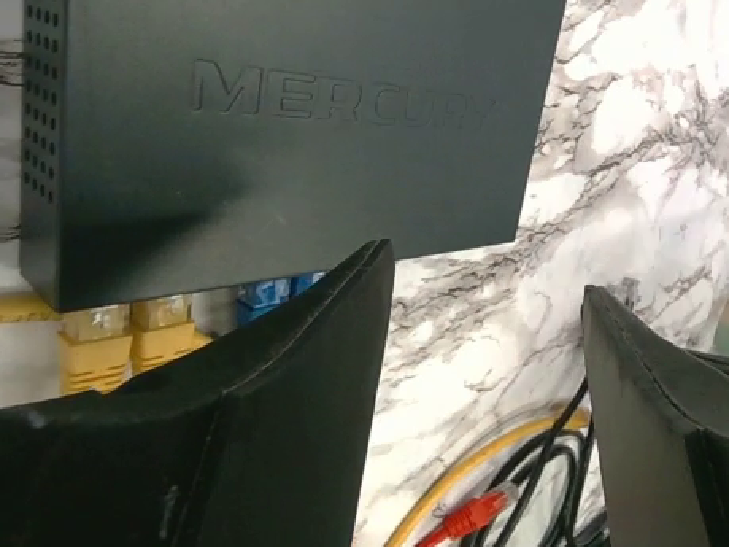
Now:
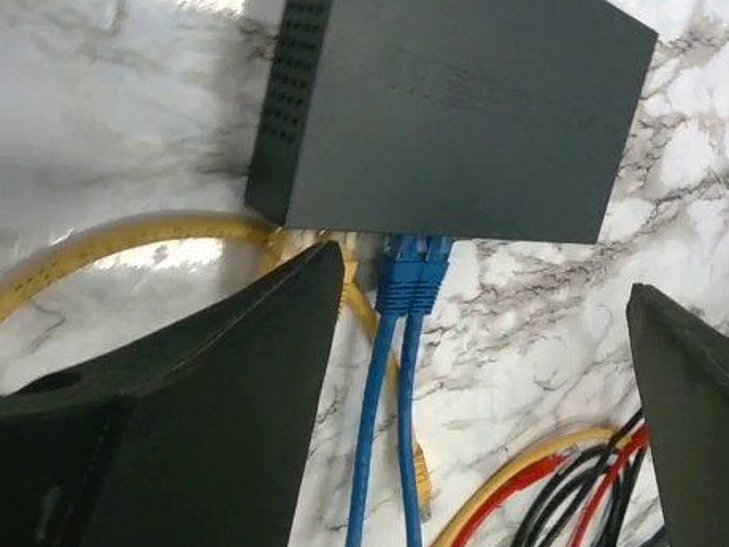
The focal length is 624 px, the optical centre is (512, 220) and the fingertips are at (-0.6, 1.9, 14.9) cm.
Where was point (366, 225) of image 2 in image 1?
[196, 283]
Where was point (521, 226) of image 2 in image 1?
[416, 241]
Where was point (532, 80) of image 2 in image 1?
[404, 69]
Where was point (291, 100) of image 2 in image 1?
[44, 144]
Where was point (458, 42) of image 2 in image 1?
[284, 36]
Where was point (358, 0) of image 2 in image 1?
[111, 0]
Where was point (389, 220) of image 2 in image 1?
[232, 270]
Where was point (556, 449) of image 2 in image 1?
[499, 447]
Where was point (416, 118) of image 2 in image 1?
[241, 142]
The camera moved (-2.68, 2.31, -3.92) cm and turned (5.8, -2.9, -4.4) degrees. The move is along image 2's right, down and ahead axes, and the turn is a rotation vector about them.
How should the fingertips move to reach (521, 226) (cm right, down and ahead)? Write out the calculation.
In image 1: (416, 241)
Lens distortion: small
With the camera's turn undone = (416, 241) rotated by (-5.8, 2.9, 4.4) degrees = (444, 298)
Shift in x = 444 − 521 = -77 px
Pixels from centre = 444 − 512 = -68 px
Depth = (focal length × move right − pixels from centre × move ahead) ÷ shift = (624 × (-2.68) − (-68) × (-3.92)) ÷ (-77) = (-1672.32 − 266.56) ÷ (-77) = -1938.88 ÷ (-77) = 25.2 cm
Right of the camera = (x − centre x) × depth ÷ focal length = (521 − 512) × 25.2 ÷ 624 = 0.4 cm
Down from the camera = (y − centre y) × depth ÷ focal length = (226 − 220) × 25.2 ÷ 624 = 0.2 cm
From the fingertips = (right, down, depth) − fingertips = (0.4, 0.2, 25.2) − (-0.6, 1.9, 14.9) = (1.0, -1.7, 10.3) cm
Would the fingertips close on that exact spot? no
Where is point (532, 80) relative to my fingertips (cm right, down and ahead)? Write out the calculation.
In image 1: (404, 69)
Lens distortion: small
With the camera's turn undone = (404, 69) rotated by (-5.8, 2.9, 4.4) degrees = (447, 129)
Shift in x = 447 − 532 = -85 px
Pixels from centre = 447 − 512 = -65 px
Depth = (focal length × move right − pixels from centre × move ahead) ÷ shift = (624 × (-2.68) − (-65) × (-3.92)) ÷ (-85) = (-1672.32 − 254.8) ÷ (-85) = -1927.12 ÷ (-85) = 22.7 cm
Right of the camera = (x − centre x) × depth ÷ focal length = (532 − 512) × 22.7 ÷ 624 = 0.7 cm
Down from the camera = (y − centre y) × depth ÷ focal length = (80 − 220) × 22.7 ÷ 624 = -5.1 cm
From the fingertips = (right, down, depth) − fingertips = (0.7, -5.1, 22.7) − (-0.6, 1.9, 14.9) = (1.3, -7.0, 7.8) cm
Would the fingertips close on that exact spot? no
